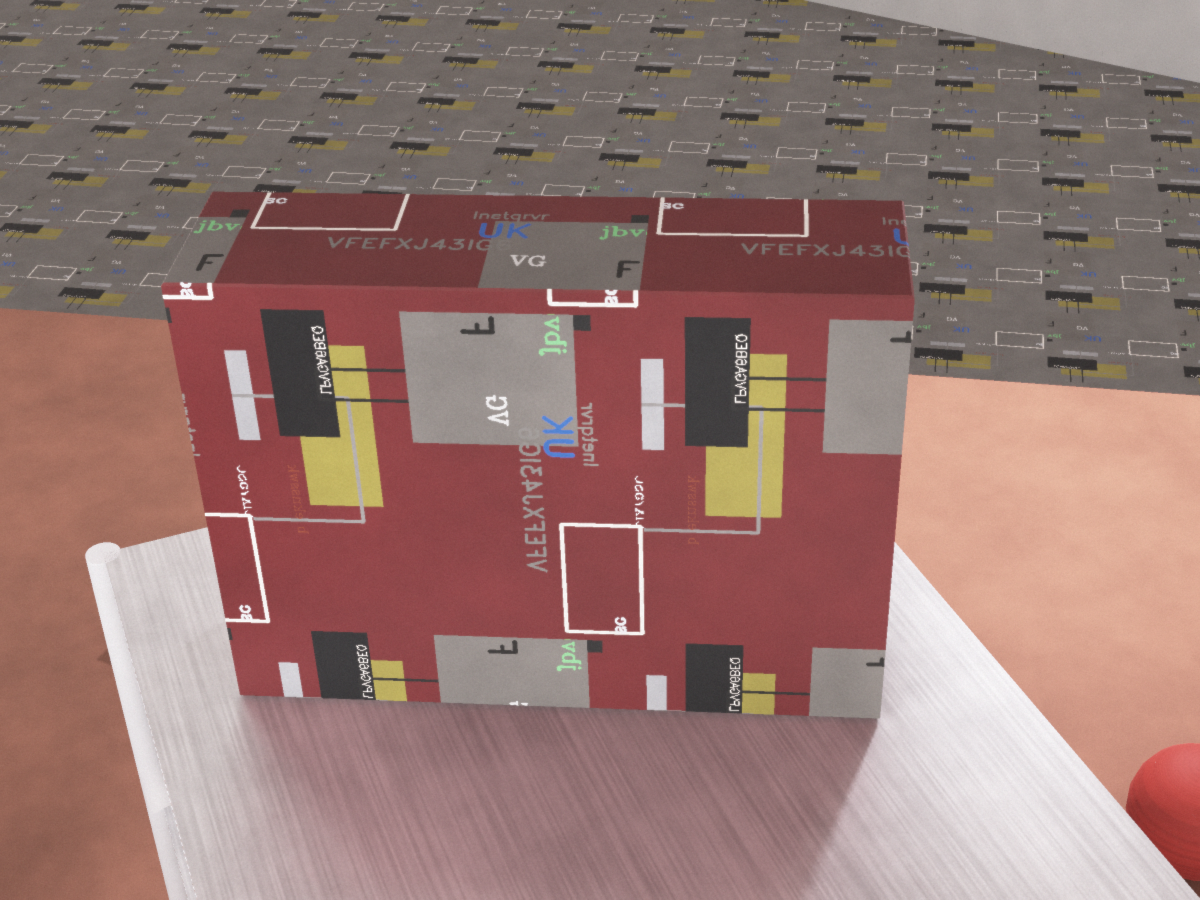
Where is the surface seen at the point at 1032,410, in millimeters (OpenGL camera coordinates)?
(310, 28, -1311)

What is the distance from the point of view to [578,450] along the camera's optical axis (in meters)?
0.592

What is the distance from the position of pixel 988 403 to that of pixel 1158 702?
0.316 meters

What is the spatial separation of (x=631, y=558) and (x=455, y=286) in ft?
0.382

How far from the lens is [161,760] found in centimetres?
64.4

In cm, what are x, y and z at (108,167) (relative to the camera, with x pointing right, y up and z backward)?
(-91.9, 52.8, -342.3)

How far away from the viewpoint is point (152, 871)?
0.980 meters

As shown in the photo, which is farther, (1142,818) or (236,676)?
(1142,818)

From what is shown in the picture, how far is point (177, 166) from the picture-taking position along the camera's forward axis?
134.57 inches

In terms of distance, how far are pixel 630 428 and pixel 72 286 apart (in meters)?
2.647

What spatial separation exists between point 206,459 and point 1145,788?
55.4 cm

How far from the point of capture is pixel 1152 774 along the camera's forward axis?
0.941m

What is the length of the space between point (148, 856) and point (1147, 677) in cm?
58.1

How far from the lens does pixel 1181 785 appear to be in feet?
3.038

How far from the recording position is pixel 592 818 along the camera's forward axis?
2.020 ft

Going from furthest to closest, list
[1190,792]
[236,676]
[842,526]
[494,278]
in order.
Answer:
[1190,792]
[236,676]
[842,526]
[494,278]

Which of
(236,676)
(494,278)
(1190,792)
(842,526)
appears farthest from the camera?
(1190,792)

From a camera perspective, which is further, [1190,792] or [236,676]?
[1190,792]

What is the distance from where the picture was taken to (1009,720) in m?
0.648

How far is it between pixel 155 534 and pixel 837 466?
0.737 m

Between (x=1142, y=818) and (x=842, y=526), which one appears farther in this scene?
(x=1142, y=818)

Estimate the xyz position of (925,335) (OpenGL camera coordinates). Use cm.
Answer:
(50.9, 17.9, -286.2)

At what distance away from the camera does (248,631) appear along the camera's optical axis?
25.60 inches
